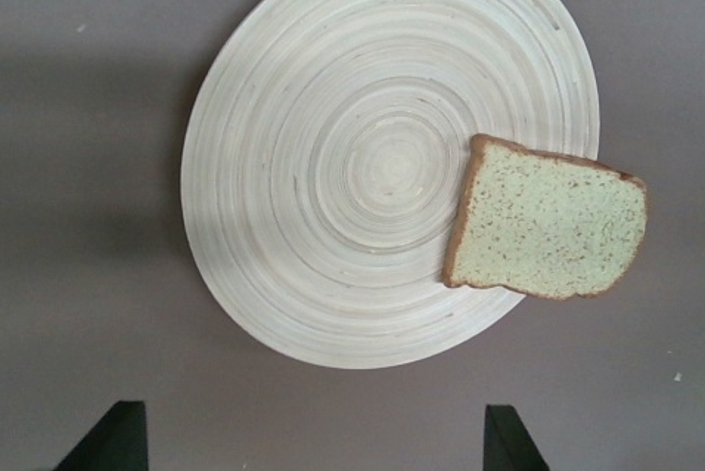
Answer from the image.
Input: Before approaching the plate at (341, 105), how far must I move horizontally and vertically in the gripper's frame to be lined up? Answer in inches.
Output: 0.1 right and 4.1 up
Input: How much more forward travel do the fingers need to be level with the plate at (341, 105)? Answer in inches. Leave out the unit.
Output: 8.5
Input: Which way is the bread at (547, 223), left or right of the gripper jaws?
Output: right
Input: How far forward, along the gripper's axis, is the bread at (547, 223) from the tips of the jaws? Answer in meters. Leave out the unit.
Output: 0.254
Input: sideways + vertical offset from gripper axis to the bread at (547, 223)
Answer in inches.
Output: 5.9 right and 0.9 up
